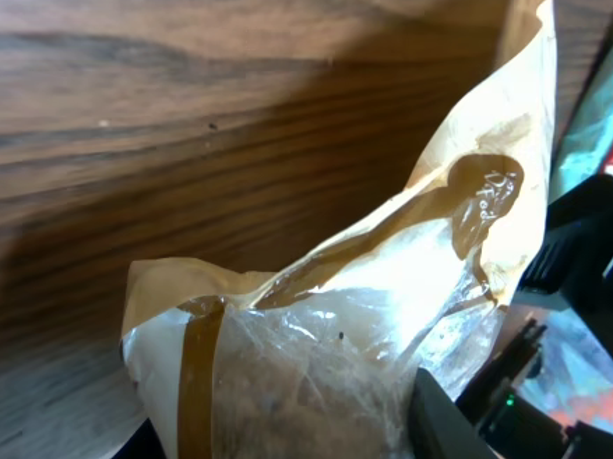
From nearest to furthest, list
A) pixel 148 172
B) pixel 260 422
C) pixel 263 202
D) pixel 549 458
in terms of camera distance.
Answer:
pixel 260 422 → pixel 148 172 → pixel 263 202 → pixel 549 458

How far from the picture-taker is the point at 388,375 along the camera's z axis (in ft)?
0.28

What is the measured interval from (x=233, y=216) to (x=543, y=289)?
0.16 m

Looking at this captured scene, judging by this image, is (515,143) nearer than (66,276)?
No

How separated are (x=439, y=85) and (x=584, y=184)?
0.285 ft

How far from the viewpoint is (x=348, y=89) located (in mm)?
122

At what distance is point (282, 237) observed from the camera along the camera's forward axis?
0.13 m

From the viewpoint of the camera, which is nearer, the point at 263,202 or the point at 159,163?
the point at 159,163

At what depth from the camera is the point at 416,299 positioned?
0.10 metres

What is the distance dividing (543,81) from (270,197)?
0.276 ft

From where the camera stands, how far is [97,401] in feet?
0.35

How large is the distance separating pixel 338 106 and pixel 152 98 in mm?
54

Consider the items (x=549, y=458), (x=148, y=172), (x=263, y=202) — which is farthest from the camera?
(x=549, y=458)

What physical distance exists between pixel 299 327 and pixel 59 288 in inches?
1.91

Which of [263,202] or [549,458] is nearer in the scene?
[263,202]

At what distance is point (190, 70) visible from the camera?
0.09 m

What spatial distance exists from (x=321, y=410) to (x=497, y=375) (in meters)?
0.51

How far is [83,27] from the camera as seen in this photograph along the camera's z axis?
70 millimetres

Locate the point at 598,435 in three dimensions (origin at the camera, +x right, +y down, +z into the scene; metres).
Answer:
(0.267, 0.190, 0.418)

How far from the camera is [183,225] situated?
0.10 meters

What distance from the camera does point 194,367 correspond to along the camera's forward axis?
0.226 feet

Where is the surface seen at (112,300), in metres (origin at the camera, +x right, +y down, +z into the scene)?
(-0.043, 0.016, 0.098)

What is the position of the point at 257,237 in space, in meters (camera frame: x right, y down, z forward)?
(-0.013, 0.002, 0.123)
